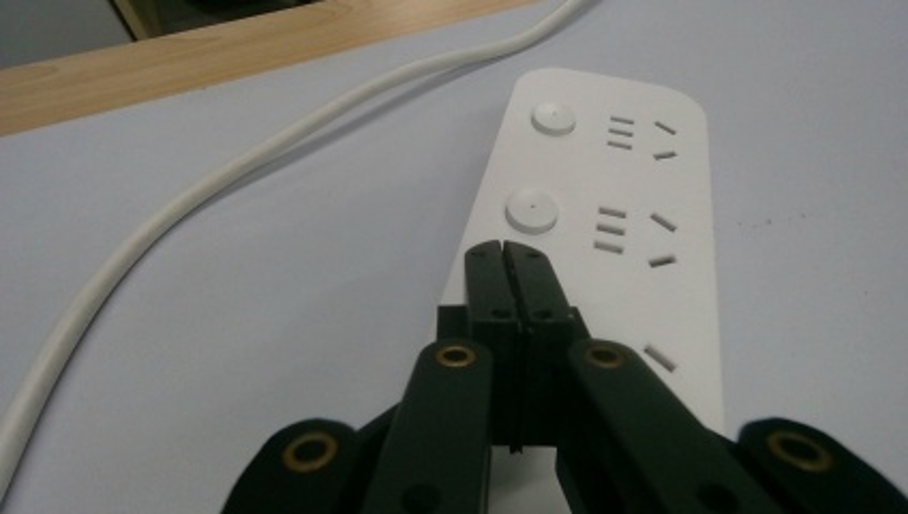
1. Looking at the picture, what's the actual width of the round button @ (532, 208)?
Roughly 1.4 cm
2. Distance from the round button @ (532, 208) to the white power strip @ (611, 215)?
Roughly 2.3 cm
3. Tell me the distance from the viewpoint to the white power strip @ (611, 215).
Roughly 13.1 cm
